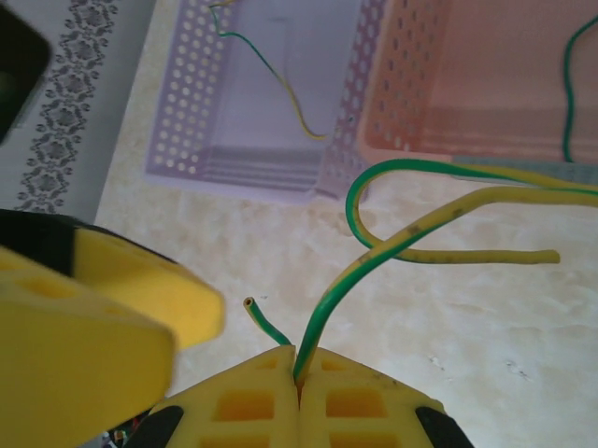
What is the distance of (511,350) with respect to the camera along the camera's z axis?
244 millimetres

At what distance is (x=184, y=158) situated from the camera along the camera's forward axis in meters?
0.447

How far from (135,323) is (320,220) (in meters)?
0.288

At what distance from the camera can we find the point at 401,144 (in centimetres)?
27.6

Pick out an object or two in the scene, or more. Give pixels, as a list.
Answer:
- dark green wire (568, 93)
- green-and-yellow cable (402, 238)
- green-yellow wire (278, 77)

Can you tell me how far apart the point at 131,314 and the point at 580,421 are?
10.48 inches

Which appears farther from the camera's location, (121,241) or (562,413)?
(562,413)

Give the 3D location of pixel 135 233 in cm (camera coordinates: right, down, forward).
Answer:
(-25.2, 0.9, 56.1)

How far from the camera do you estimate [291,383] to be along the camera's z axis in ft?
0.236

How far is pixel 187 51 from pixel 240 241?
0.233m

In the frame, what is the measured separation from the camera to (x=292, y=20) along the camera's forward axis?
1.361 feet

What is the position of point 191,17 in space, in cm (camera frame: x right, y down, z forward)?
(-12.7, -24.8, 42.8)

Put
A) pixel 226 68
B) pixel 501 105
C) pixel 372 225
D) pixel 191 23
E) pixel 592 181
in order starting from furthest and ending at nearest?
1. pixel 226 68
2. pixel 191 23
3. pixel 372 225
4. pixel 501 105
5. pixel 592 181

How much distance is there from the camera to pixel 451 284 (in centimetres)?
27.4

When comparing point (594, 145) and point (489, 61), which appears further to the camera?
point (489, 61)

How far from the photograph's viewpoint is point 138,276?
132 mm

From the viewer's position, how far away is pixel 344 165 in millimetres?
282

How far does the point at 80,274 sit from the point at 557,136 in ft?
0.941
